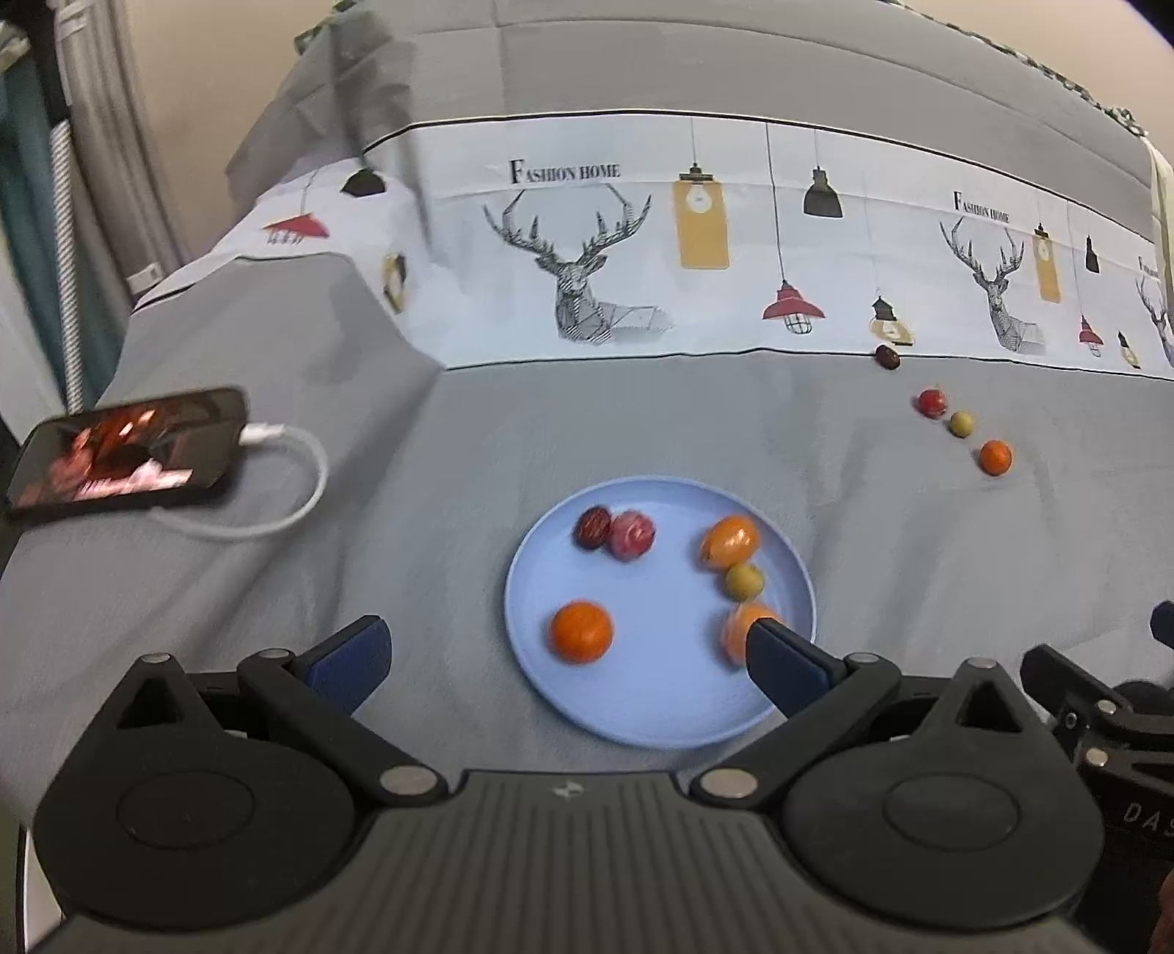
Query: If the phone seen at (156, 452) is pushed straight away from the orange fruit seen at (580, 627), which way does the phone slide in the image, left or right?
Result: left
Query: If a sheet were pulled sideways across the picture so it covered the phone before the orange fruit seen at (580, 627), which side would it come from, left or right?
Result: left
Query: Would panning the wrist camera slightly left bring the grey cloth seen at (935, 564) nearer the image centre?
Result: no
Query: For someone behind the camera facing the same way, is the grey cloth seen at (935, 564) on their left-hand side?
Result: no
